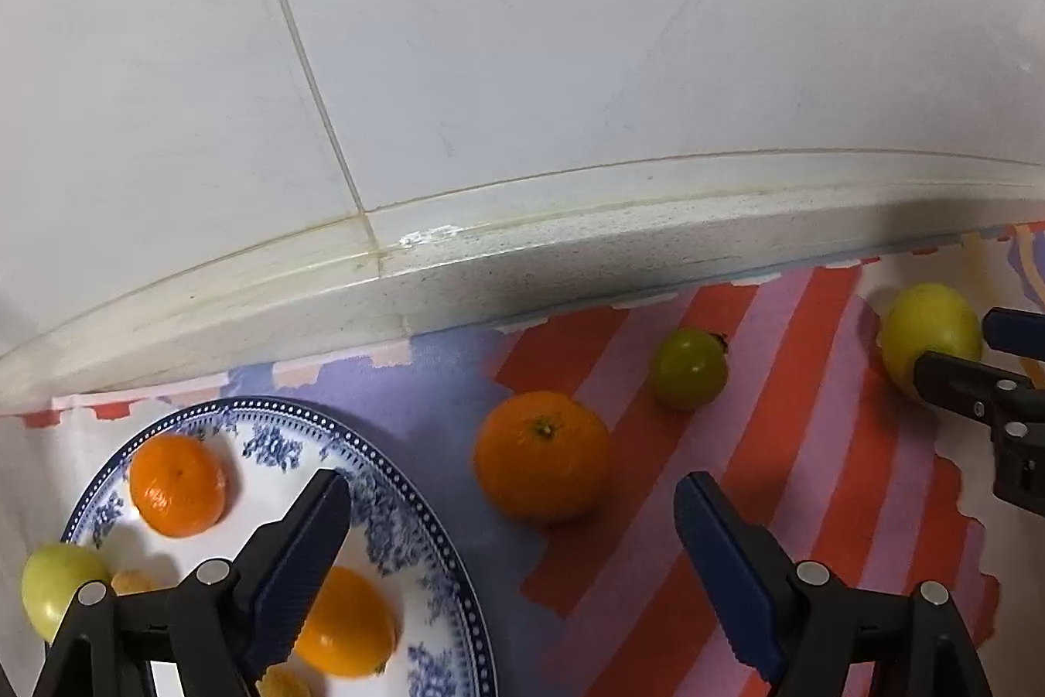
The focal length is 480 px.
Edge to edge, how wide is the tangerine located at 540,450 in centimeters?
Answer: 4.1
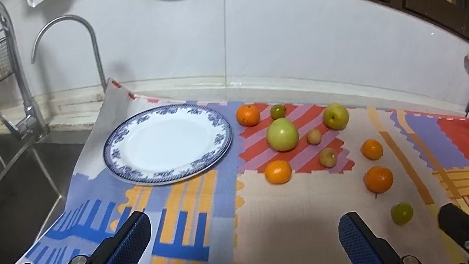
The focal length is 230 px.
Edge to edge, how wide is the smooth yellow-orange orange located at 279,170 in centimeters?
Answer: 3.6
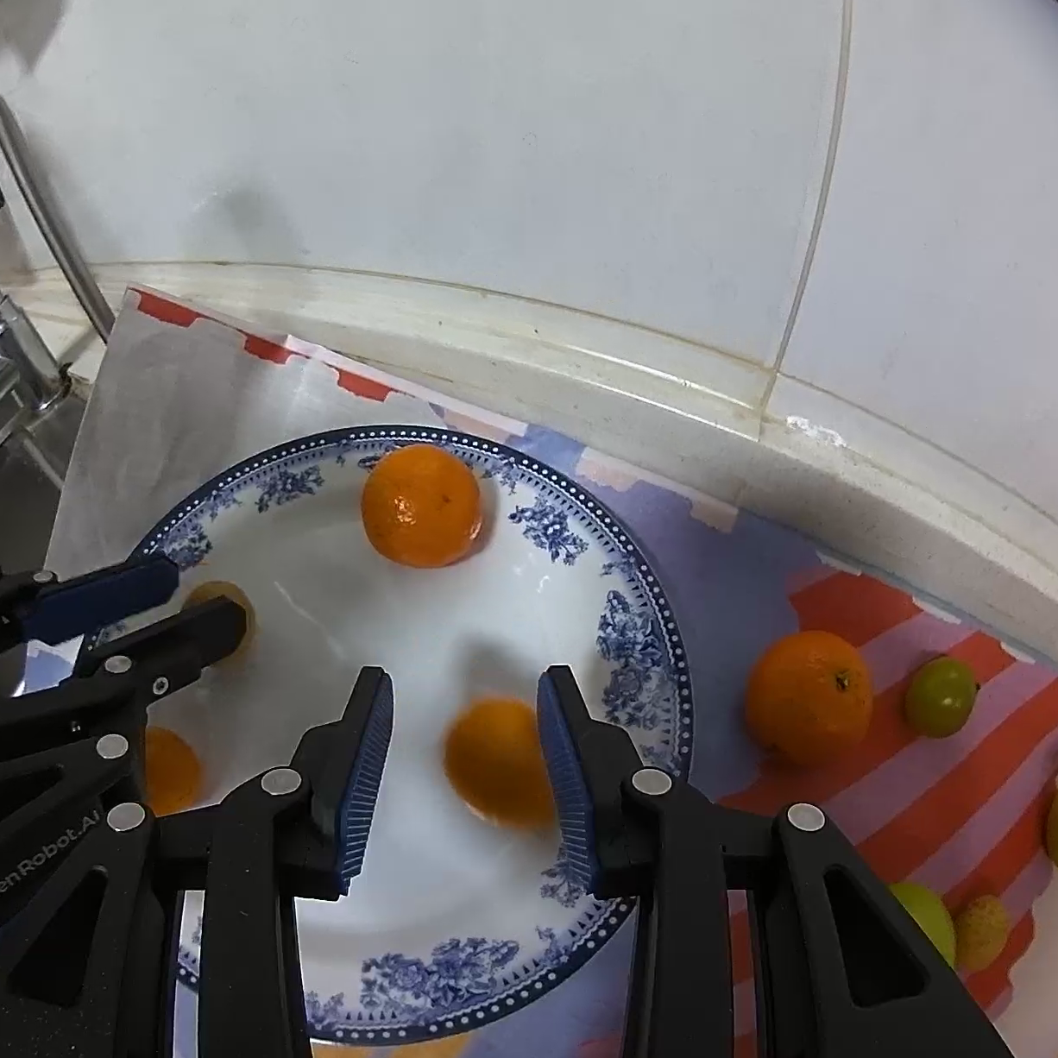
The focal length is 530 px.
Edge to edge, how wide is the large glossy orange located at 420,500 in centimeters?
Answer: 3.9
